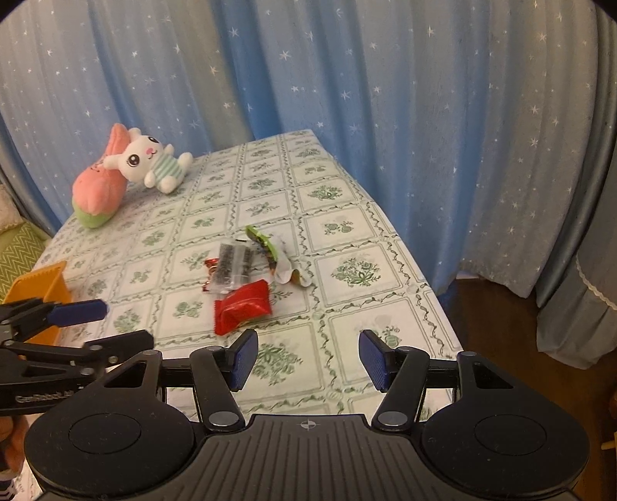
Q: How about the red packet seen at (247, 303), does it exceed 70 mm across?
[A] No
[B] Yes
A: [A] No
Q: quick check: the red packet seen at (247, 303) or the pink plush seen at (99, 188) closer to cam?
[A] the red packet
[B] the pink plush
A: [A] the red packet
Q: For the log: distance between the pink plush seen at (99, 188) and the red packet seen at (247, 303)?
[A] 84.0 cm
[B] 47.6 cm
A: [B] 47.6 cm
